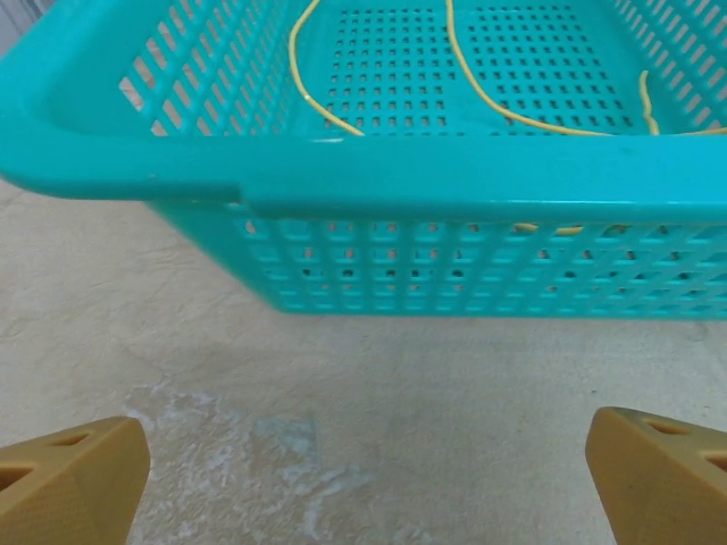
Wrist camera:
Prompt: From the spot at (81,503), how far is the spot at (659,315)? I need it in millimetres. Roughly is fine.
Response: Best guess: 178 millimeters.

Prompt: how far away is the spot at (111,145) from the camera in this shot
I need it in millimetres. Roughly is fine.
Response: The camera is 75 millimeters from the spot at (111,145).

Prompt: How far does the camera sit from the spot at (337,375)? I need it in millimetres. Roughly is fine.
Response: Depth: 161 millimeters.

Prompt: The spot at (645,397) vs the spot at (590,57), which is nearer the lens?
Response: The spot at (645,397) is nearer.

